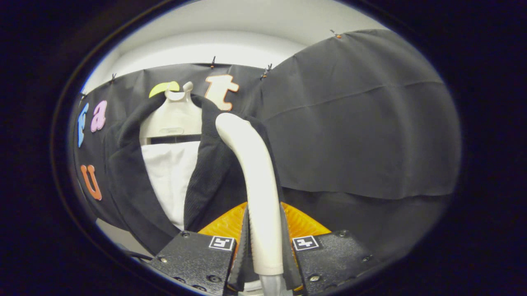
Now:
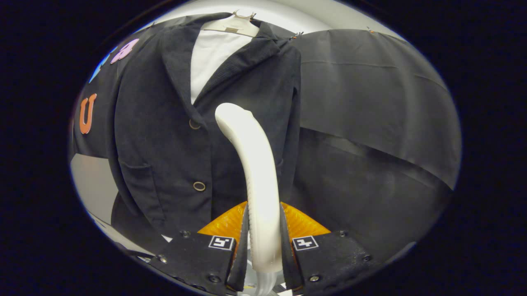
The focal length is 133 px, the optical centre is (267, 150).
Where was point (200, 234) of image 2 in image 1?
on the gripper
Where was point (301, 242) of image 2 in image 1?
on the gripper
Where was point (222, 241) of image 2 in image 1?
on the gripper
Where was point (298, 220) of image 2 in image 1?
on the gripper
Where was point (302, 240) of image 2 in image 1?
on the gripper
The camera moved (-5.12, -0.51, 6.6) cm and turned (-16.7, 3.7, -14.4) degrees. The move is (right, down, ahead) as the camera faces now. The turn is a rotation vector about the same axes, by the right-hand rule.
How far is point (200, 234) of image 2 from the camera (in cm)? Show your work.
In image 1: it moves with the camera, so can't triangulate
Estimated depth ≈ 6.3 cm
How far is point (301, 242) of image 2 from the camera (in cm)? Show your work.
In image 1: it moves with the camera, so can't triangulate
Estimated depth ≈ 6.2 cm
